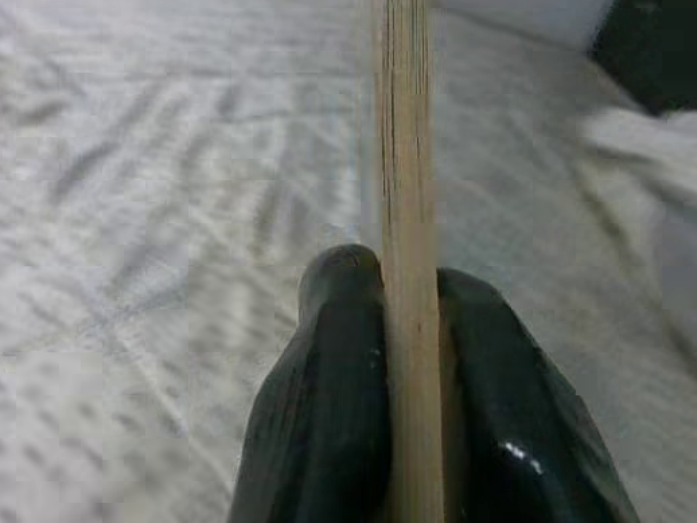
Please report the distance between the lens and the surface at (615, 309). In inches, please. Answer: 18.7 inches
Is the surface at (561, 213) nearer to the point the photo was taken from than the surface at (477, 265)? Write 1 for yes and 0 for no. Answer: 0
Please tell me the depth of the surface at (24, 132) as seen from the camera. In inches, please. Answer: 16.7 inches
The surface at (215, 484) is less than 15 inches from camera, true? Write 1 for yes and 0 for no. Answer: 1
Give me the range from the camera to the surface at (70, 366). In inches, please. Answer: 11.1 inches
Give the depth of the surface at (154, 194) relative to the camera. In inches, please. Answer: 16.1 inches
